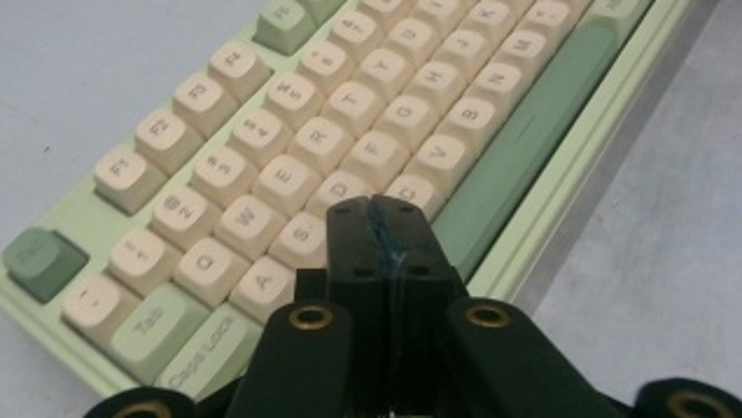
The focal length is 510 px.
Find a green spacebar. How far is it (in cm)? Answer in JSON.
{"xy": [472, 220], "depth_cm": 15.0}
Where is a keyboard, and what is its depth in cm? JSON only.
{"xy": [444, 101], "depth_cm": 17.3}
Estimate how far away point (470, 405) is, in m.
0.071
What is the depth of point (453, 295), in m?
0.086
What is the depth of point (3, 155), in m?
0.232
